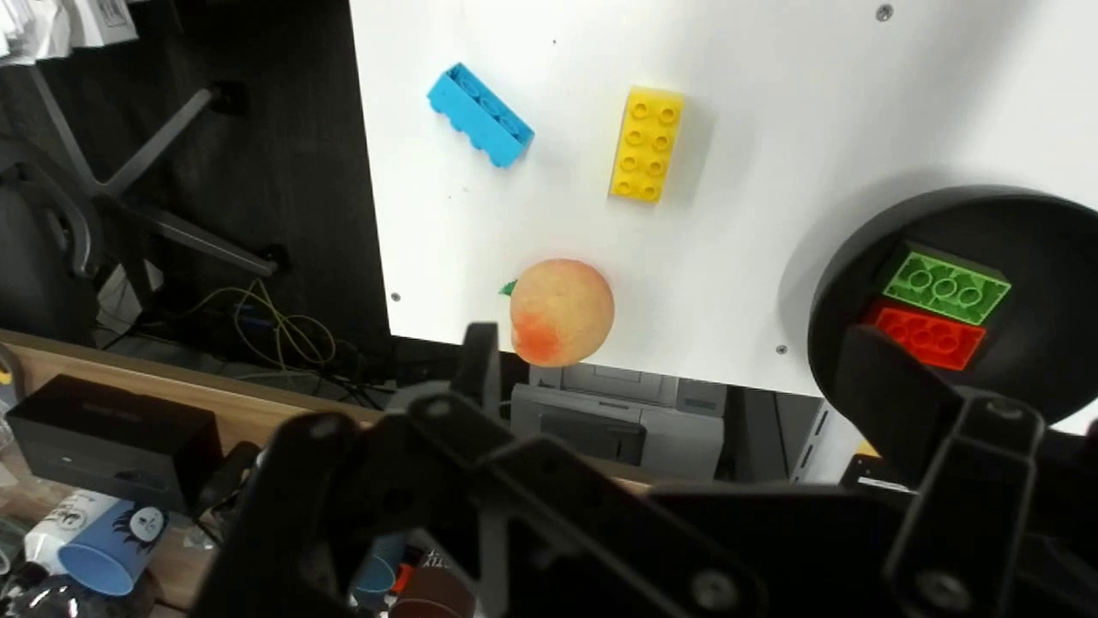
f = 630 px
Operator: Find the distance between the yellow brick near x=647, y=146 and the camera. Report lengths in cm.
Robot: Roughly 38 cm from the viewpoint.
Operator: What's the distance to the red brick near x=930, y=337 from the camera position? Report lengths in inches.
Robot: It's roughly 16 in from the lens.
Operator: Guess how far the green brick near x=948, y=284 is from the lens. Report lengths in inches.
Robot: 16 in, roughly.
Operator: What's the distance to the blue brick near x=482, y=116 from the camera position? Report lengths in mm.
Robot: Maybe 379 mm.
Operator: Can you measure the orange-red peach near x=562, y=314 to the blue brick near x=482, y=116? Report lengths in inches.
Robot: Approximately 5 in.
